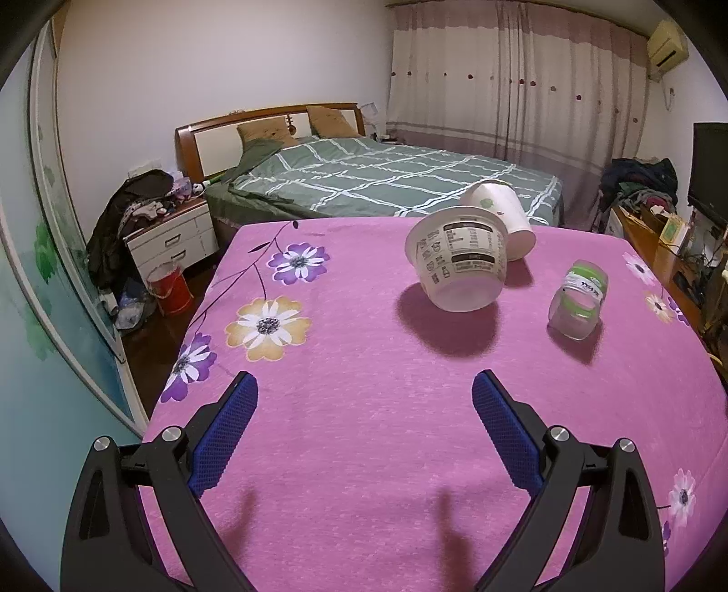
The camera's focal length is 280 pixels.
From the lens, the spot at pixel 452,188 is about 45 inches away.
From the lens, the spot at pixel 299,441 is about 6 inches away.
From the lens, the spot at pixel 286,179 is about 52 inches away.
From the lens, the spot at pixel 183,372 is about 7 inches away.
From the lens, the spot at pixel 403,523 is about 4 inches away.
From the lens, the spot at pixel 255,116 is about 70 inches away.
